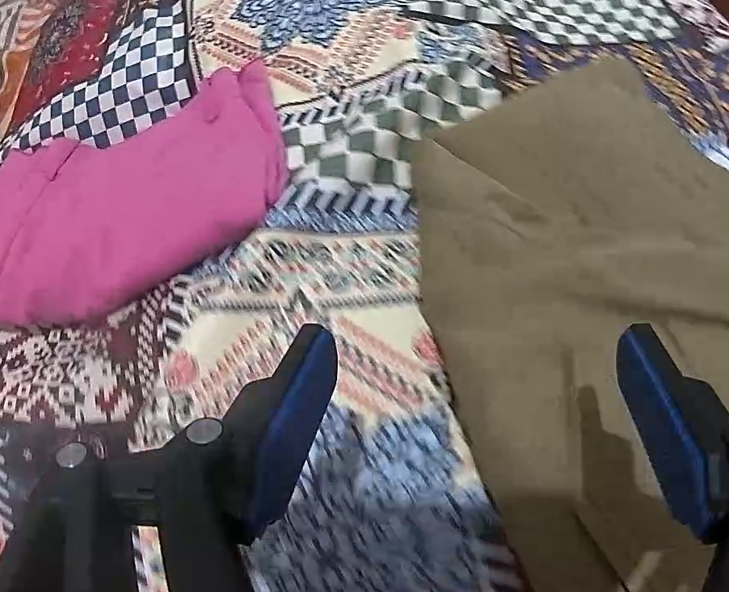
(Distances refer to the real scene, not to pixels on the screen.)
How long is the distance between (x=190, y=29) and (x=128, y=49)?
0.192 ft

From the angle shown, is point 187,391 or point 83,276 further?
point 83,276

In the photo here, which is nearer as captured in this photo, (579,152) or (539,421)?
(539,421)

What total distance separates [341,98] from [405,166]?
8.3cm

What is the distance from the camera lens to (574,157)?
0.227 m

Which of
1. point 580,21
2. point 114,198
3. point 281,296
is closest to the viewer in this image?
point 281,296

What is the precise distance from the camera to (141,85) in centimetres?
34.7

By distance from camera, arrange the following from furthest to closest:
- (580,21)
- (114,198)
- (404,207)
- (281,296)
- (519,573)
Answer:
(580,21), (114,198), (404,207), (281,296), (519,573)

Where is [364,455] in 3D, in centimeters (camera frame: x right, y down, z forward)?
(-0.2, 6.1, 18.4)

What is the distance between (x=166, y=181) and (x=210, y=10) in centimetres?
16.3

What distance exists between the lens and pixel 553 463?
150mm

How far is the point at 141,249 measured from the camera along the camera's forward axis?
25.6 cm

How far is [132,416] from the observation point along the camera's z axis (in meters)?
0.223

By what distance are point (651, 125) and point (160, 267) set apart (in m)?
0.279

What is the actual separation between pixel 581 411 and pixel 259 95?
10.68 inches

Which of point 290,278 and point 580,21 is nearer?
point 290,278

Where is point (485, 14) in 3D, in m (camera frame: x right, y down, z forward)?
(0.083, -0.208, 0.317)

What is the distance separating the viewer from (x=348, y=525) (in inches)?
6.59

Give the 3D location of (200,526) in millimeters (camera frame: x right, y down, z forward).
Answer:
(-25, 34, 65)

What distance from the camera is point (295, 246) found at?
22.7cm

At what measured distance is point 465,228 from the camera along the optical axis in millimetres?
208

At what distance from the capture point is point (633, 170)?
0.222 metres
